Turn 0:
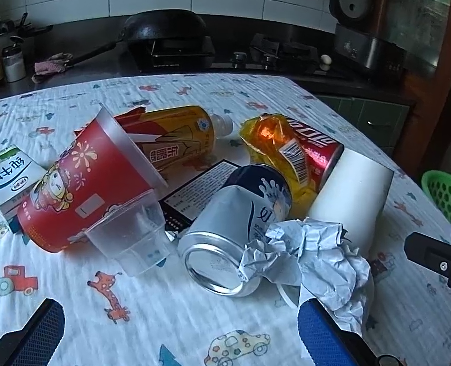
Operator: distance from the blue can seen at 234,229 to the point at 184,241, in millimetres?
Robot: 37
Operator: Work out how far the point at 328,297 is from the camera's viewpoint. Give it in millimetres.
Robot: 154
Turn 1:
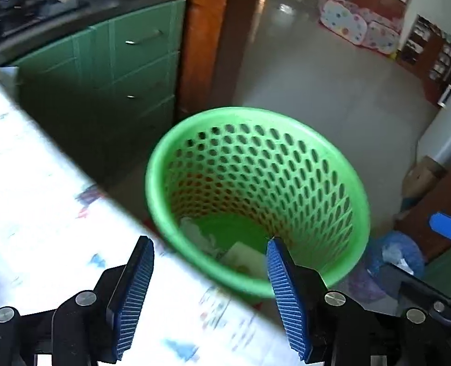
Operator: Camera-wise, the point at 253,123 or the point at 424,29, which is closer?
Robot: point at 253,123
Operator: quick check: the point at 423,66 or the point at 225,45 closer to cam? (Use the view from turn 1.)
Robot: point at 225,45
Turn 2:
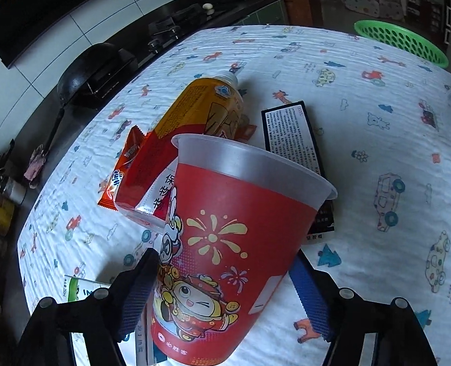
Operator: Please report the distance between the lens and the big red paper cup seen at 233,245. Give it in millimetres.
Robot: 79
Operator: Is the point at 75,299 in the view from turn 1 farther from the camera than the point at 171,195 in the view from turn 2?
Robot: No
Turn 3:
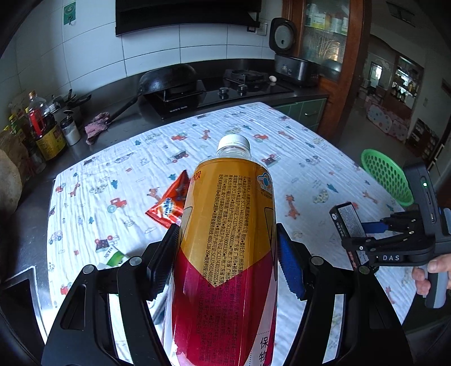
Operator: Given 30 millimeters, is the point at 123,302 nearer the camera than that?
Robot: No
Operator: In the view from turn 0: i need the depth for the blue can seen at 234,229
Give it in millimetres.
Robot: 192
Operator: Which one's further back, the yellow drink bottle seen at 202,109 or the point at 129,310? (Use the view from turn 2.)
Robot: yellow drink bottle seen at 202,109
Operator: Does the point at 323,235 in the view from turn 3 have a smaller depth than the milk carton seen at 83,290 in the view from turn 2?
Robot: No
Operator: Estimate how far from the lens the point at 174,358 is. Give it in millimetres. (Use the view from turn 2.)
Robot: 84
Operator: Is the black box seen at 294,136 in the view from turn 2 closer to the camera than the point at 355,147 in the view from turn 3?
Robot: Yes
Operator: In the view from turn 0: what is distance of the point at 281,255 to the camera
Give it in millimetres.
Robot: 167
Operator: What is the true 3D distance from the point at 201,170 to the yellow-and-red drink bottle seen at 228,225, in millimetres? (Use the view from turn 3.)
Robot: 46
